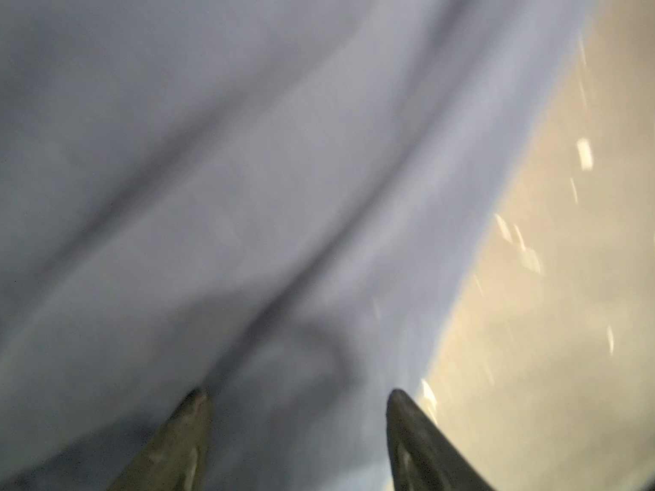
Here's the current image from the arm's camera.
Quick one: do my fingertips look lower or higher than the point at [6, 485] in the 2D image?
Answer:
higher
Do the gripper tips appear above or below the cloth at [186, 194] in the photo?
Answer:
below
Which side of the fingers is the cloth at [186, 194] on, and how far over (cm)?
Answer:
left 3.3 cm
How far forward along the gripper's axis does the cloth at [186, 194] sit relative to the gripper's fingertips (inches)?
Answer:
about 1.1 in
